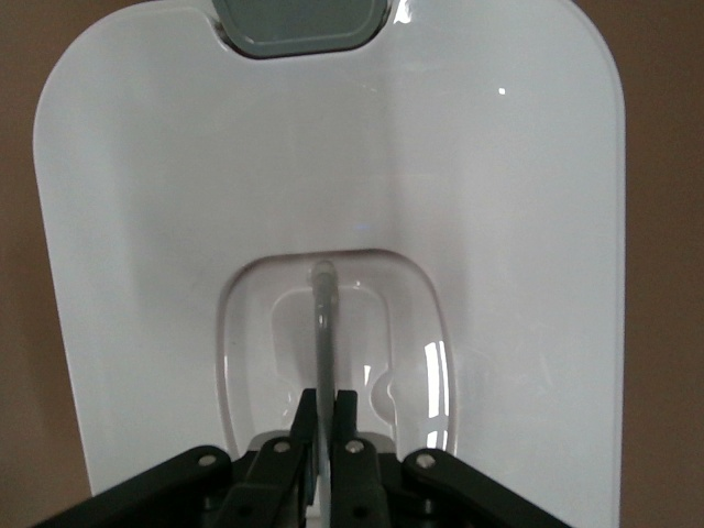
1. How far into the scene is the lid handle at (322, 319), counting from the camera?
16.5 cm
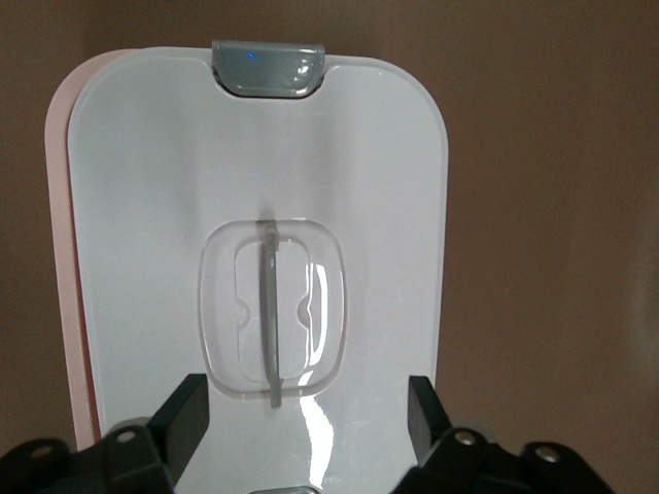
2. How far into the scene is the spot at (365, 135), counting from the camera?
24.2 cm
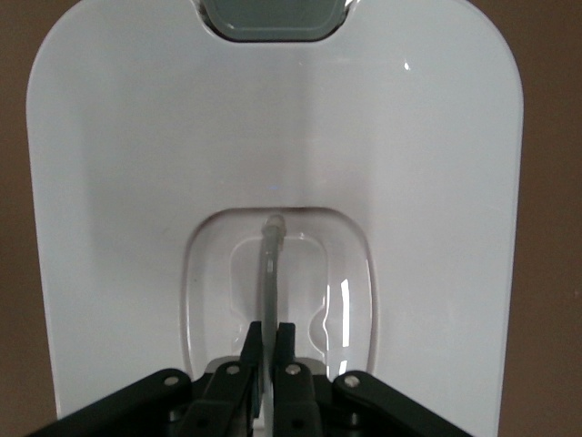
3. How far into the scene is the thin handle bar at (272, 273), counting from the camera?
15.6 cm
